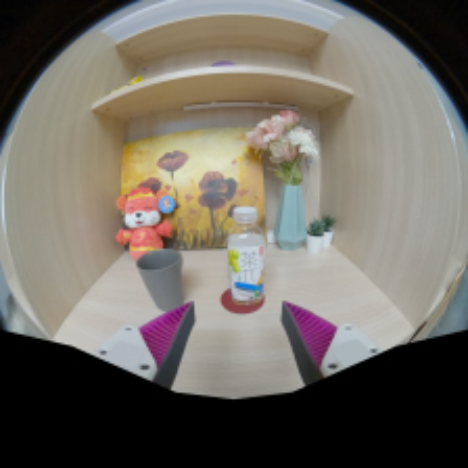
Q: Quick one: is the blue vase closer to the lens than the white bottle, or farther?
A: farther
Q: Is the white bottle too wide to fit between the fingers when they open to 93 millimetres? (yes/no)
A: no
